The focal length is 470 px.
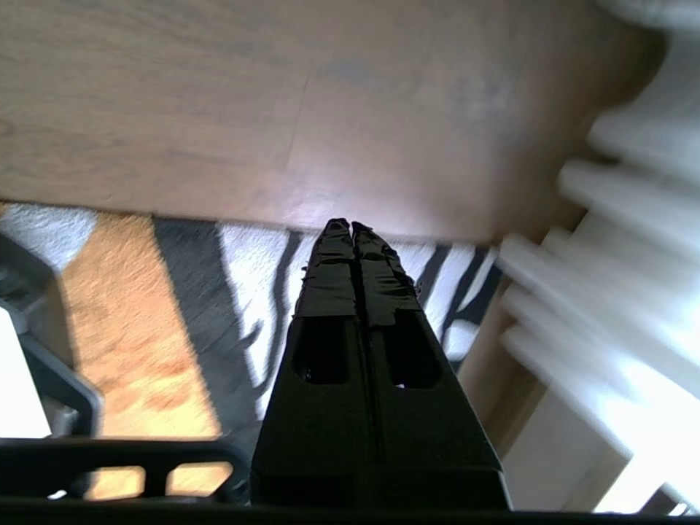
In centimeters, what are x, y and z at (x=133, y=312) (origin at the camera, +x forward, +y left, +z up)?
(64.2, 30.9, -7.1)

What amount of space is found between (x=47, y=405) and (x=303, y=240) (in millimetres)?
399

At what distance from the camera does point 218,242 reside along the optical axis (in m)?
0.651

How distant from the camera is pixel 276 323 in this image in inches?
29.79

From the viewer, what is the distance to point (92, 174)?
553 mm

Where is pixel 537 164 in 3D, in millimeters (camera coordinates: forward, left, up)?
(817, -311, 165)

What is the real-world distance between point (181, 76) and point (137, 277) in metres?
0.274

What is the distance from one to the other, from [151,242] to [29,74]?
0.238 m

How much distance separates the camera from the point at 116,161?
0.557 meters

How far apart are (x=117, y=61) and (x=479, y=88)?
497 mm

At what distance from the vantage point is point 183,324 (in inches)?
26.83

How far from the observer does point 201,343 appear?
0.707 m

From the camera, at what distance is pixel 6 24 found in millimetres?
456

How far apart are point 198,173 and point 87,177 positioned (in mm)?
135

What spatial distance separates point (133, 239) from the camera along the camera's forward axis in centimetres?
60.2

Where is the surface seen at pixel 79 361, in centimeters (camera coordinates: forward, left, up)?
(64.7, 39.5, -14.4)

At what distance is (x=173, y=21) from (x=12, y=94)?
197 millimetres

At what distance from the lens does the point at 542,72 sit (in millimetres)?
732
